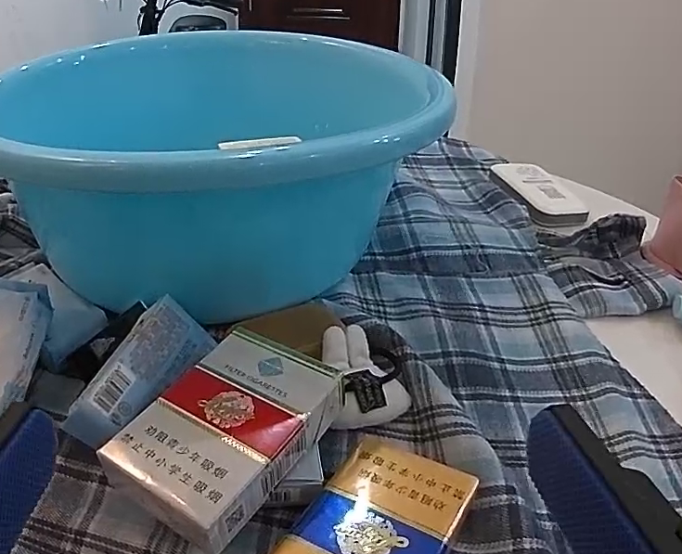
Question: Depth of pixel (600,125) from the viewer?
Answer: 155.8 centimeters

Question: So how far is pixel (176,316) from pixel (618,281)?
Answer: 29.2 centimeters

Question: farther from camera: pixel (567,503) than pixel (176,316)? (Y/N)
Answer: N

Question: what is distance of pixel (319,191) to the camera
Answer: 25.4 centimeters

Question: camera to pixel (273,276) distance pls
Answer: 28.3 centimeters

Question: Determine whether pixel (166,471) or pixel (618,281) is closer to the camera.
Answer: pixel (166,471)

